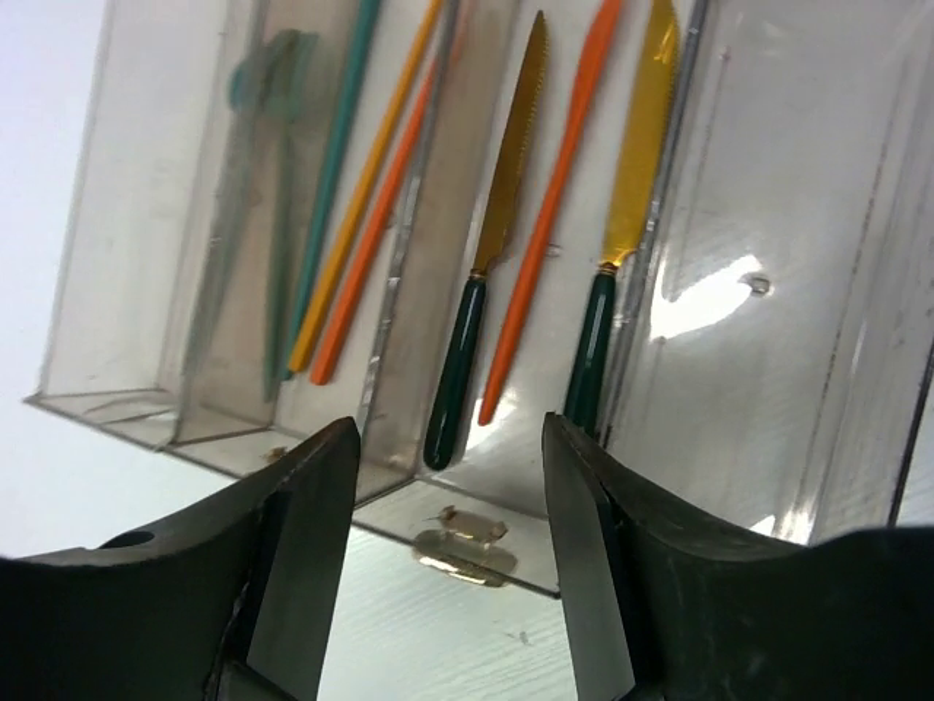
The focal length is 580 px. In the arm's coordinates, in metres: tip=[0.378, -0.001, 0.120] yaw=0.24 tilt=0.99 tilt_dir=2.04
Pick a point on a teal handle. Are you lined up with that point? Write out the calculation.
Teal handle: pixel (456, 376)
Where the gripper would land if it went straight down: (535, 417)
Error right in the picture ≈ -0.032 m
Error up in the picture ≈ 0.018 m
Picture right, in the arm's axes = (cos(yaw), sin(yaw)) = (cos(0.24), sin(0.24)) = (0.971, 0.238)
Picture up, in the arm's axes = (-sin(yaw), cos(yaw)) = (-0.238, 0.971)
Move = error right × picture right + error up × picture up = -0.032 × (0.971, 0.238) + 0.018 × (-0.238, 0.971) = (-0.035, 0.010) m
Target = tip + move = (0.378, -0.001) + (-0.035, 0.010) = (0.343, 0.009) m
Distance to move = √((-0.035)² + 0.010²) = 0.036 m
Lined up (within 0.02 m)? 0.036 ≥ 0.02, so no
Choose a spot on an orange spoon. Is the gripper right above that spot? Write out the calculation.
Orange spoon: pixel (601, 32)
Where the gripper would land if it went straight down: (535, 417)
Error right in the picture ≈ 0.034 m
Error up in the picture ≈ 0.155 m
Picture right, in the arm's axes = (cos(yaw), sin(yaw)) = (cos(0.24), sin(0.24)) = (0.971, 0.238)
Picture up, in the arm's axes = (-sin(yaw), cos(yaw)) = (-0.238, 0.971)
Move = error right × picture right + error up × picture up = 0.034 × (0.971, 0.238) + 0.155 × (-0.238, 0.971) = (-0.004, 0.159) m
Target = tip + move = (0.378, -0.001) + (-0.004, 0.159) = (0.374, 0.158) m
Distance to move = √((-0.004)² + 0.159²) = 0.159 m
Lined up (within 0.02 m)? 0.159 ≥ 0.02, so no
